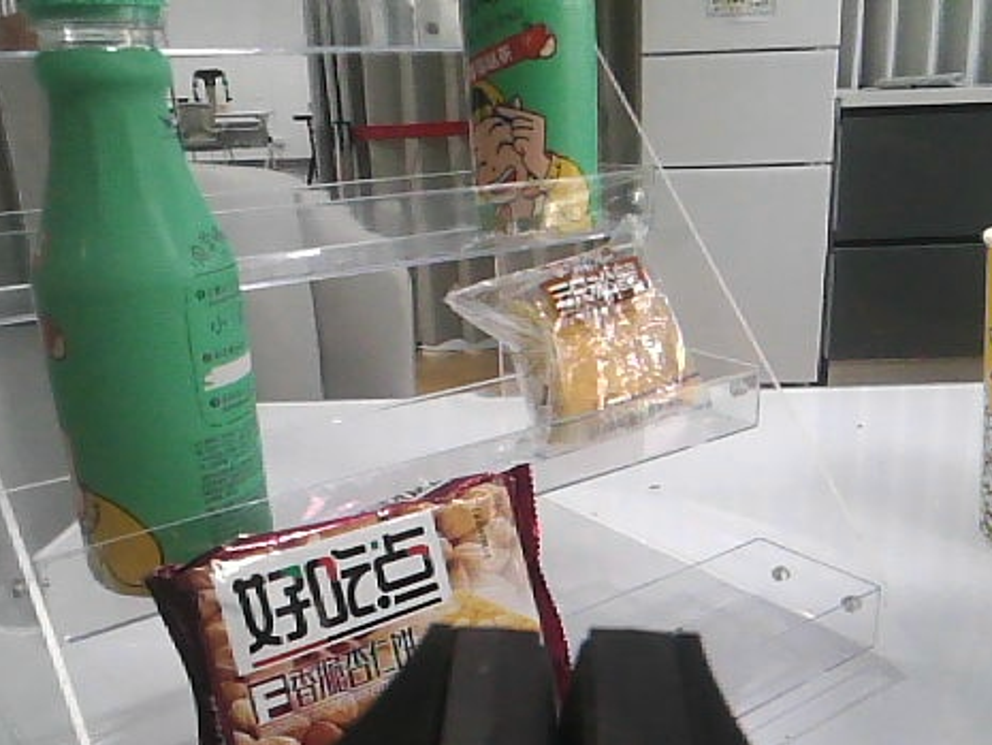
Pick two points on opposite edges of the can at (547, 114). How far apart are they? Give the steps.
Real span ≈ 6.1 cm
Edges: (471, 117), (595, 113)
Span in pixels = √((595 − 471)² + (117 − 113)²) = 124 px
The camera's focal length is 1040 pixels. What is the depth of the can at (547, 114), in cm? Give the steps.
Depth = focal length × real span / span in pixels = 1040 × 6.1 / 124 = 51.2 cm
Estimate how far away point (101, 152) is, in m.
0.331
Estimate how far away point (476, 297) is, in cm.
47.7
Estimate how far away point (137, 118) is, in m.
0.333
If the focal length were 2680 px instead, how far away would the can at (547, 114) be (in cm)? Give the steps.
Depth = focal length × real span / span in pixels = 2680 × 6.1 / 124 = 131.8 cm
